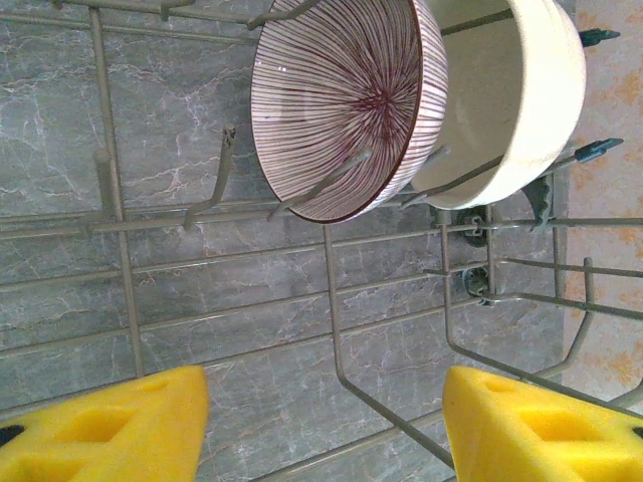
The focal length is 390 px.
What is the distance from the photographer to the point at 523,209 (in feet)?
1.176

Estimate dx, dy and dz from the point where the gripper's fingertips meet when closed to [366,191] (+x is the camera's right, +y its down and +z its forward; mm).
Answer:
(18, -56, 84)

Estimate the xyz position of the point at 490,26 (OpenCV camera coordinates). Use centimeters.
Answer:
(8.4, -10.7, 19.7)

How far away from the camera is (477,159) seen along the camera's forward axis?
0.223 meters

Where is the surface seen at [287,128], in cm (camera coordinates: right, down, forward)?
(-2.0, -5.9, 21.1)

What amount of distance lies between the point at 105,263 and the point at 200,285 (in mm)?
52

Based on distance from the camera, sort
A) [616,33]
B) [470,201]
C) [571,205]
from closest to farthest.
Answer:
[470,201]
[616,33]
[571,205]

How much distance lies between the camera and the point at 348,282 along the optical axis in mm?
279

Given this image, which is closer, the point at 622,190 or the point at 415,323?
the point at 415,323

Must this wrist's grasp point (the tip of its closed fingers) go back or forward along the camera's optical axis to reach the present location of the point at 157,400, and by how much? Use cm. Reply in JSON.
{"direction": "back", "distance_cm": 2.1}

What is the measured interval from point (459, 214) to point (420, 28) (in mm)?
205

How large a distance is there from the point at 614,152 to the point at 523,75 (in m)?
0.346

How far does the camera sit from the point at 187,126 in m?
0.231

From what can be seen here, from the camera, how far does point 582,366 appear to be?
42.9cm

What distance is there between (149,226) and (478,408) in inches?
7.46

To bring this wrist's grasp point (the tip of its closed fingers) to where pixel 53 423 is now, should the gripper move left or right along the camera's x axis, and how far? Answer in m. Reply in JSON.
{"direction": "left", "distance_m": 0.046}

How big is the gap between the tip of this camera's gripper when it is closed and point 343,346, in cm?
19.0

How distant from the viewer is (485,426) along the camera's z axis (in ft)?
0.235

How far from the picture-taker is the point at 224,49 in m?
0.240

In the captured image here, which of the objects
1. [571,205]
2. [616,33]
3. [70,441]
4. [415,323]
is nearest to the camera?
[70,441]

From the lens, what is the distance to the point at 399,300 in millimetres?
299

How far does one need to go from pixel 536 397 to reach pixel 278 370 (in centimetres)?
20.6

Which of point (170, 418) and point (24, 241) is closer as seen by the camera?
point (170, 418)

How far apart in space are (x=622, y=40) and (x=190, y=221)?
469mm

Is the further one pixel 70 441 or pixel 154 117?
pixel 154 117

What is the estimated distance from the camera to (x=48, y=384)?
20.4cm

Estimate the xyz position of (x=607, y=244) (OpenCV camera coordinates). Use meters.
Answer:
(0.299, 0.007, 0.413)
